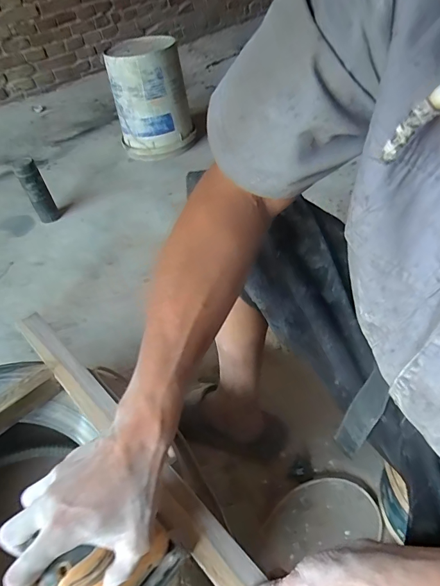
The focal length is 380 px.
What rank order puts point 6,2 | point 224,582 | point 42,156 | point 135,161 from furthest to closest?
point 6,2 → point 42,156 → point 135,161 → point 224,582

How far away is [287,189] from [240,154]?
0.049 m

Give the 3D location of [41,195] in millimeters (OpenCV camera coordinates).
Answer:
(-566, -310, 1216)

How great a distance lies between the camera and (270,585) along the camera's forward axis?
358mm

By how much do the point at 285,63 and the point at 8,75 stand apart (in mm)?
2301

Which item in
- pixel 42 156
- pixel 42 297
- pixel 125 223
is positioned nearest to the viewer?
pixel 42 297

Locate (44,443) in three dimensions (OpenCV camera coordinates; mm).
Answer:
(-322, 276, 705)

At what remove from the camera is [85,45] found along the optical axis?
6.818 ft

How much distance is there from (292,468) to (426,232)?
0.551 metres

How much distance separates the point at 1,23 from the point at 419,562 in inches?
99.84

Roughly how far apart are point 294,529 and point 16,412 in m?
0.462

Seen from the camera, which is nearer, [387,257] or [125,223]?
[387,257]

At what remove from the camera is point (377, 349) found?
303mm

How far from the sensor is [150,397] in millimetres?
301

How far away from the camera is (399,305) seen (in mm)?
267

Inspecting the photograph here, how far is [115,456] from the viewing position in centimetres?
29.9

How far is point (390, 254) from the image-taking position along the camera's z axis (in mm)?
245

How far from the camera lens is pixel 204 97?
5.843 feet

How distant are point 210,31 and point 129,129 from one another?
1.361 m

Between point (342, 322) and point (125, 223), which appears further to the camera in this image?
point (125, 223)

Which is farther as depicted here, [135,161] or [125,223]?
[135,161]

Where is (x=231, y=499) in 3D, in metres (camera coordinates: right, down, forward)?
(0.020, 0.347, 0.645)

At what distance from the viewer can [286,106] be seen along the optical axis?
0.245 metres
